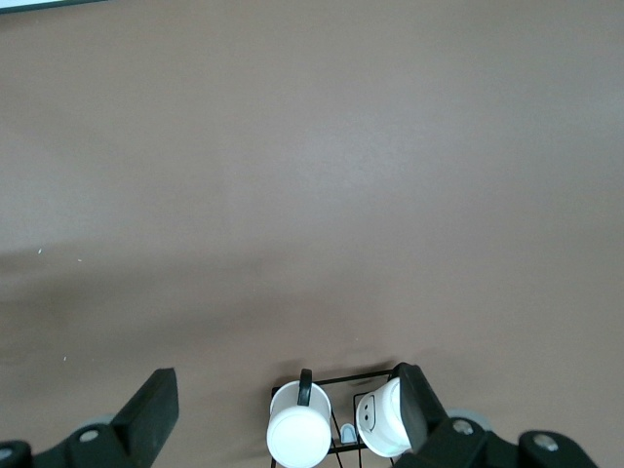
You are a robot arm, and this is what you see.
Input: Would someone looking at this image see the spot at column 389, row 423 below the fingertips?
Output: yes
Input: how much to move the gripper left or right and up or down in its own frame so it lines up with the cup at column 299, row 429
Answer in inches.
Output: left by 0.2 in and down by 8.9 in
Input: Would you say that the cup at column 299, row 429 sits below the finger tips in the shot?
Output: yes
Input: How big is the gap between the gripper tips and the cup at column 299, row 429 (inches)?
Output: 14.7 in
